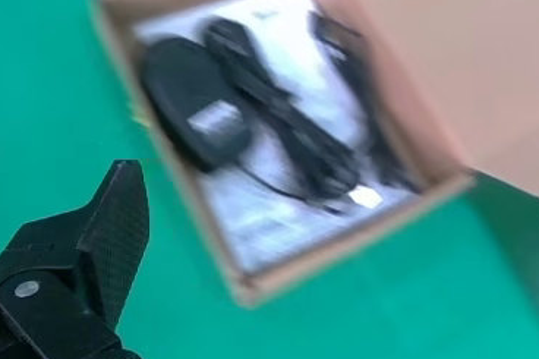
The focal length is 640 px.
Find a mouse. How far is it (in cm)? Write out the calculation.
Location: (195, 98)
Edge pixels: (151, 44), (238, 162)
Apparent span = √((238 − 151)² + (162 − 44)²) = 147 px
True span ≈ 10.3 cm
Distance from the camera = focal length × true span ÷ apparent span = 640 × 10.3 ÷ 147 = 44.8 cm
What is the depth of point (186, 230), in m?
0.450
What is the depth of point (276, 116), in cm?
46.9
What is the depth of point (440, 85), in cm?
47.5
